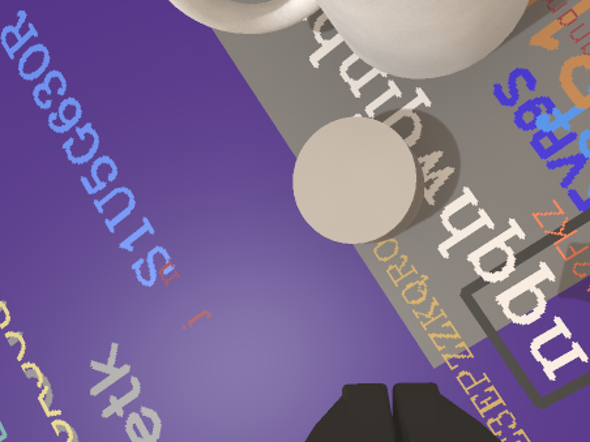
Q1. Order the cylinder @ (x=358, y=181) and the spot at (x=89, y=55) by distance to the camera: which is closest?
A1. the cylinder @ (x=358, y=181)

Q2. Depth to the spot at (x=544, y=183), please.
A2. approximately 18.8 cm

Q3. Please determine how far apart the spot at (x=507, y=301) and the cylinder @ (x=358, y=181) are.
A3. approximately 7.1 cm

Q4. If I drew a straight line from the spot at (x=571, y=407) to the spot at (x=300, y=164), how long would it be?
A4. approximately 13.0 cm

